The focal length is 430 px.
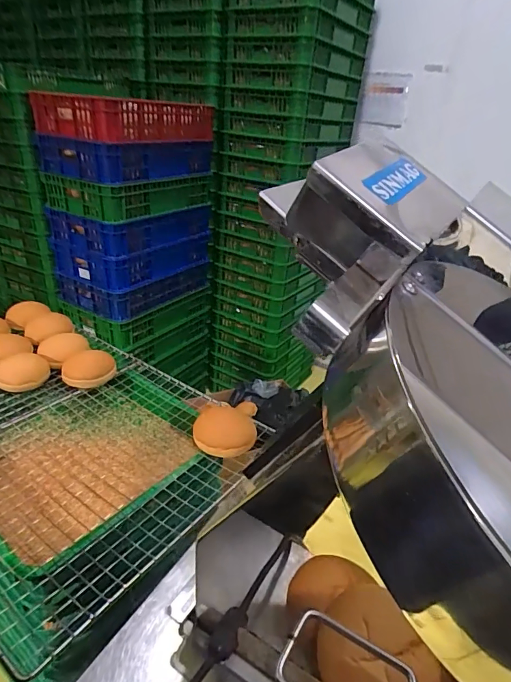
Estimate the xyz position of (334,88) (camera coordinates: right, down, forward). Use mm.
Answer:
(314, -1005, 1693)

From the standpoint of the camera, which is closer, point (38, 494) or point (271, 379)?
point (38, 494)

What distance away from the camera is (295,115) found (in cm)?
166.4

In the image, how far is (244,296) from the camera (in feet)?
6.95

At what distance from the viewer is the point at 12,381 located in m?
0.92

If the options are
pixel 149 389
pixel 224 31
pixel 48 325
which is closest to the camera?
pixel 149 389

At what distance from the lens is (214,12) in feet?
5.30

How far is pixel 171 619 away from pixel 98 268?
140.0 cm

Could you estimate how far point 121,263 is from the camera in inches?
63.10

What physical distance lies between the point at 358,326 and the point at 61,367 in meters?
0.87

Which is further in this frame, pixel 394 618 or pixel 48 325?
pixel 48 325

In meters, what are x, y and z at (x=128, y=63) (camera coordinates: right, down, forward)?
(-0.561, -1.226, 1.883)

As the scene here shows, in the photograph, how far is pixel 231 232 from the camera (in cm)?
200.7

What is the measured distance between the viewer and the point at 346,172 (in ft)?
0.99

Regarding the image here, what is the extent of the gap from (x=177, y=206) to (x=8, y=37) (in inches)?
51.43

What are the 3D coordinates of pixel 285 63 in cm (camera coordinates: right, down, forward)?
(11.1, -103.5, 158.5)

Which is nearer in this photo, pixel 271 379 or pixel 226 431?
pixel 226 431

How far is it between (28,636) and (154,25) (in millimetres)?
2007

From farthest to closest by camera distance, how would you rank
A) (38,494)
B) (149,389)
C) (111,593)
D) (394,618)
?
(149,389) > (38,494) > (111,593) > (394,618)

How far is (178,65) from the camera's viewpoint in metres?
1.78

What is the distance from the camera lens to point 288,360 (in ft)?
7.16

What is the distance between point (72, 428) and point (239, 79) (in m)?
1.52

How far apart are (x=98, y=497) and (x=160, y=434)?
8.27 inches
